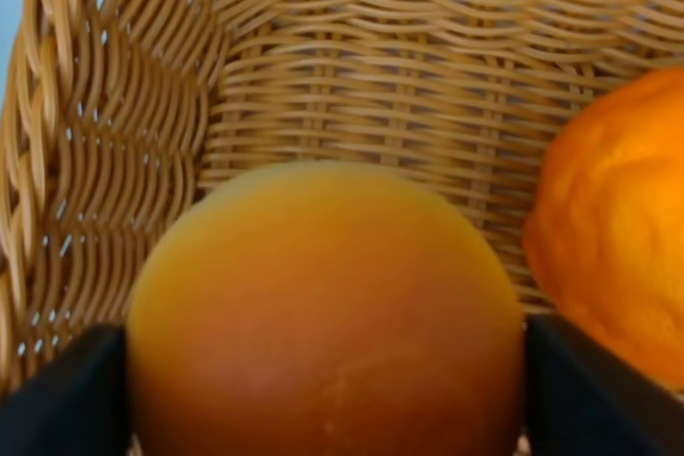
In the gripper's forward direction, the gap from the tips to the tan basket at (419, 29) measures 15.1 cm.
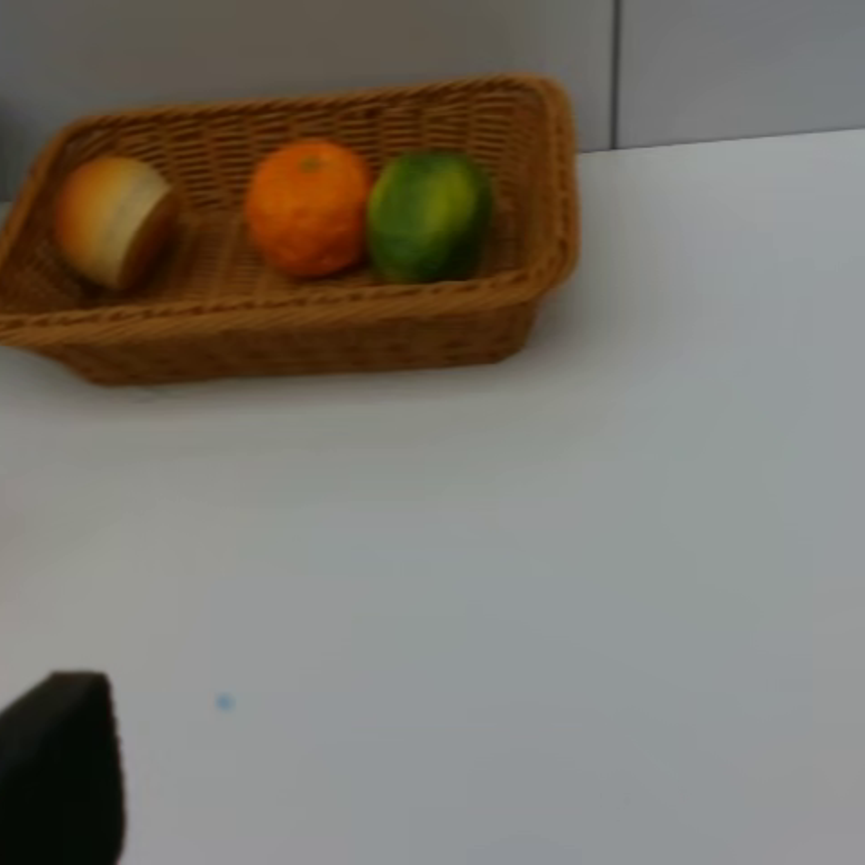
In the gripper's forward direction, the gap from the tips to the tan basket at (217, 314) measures 39.6 cm.
